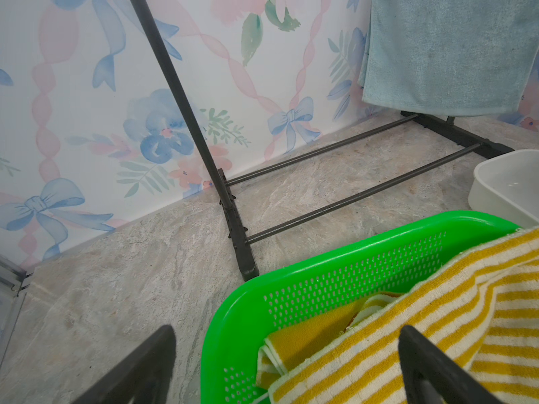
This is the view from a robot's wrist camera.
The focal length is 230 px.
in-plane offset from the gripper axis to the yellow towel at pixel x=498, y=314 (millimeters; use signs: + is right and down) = [220, 118]
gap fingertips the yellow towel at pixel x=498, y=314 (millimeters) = 270
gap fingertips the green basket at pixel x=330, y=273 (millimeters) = 181
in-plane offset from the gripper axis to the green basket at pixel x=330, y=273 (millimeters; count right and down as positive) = [46, 101]
